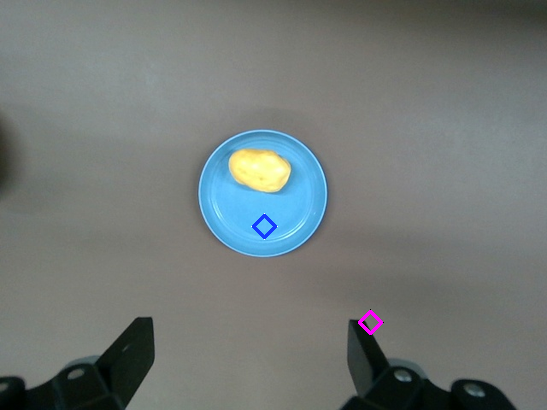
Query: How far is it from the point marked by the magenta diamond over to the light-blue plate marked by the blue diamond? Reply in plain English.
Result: 247 millimetres or so.
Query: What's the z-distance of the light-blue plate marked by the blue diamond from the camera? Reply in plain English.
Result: The light-blue plate marked by the blue diamond sits about 530 millimetres away.
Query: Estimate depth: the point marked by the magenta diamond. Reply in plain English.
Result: I'd say 564 millimetres.
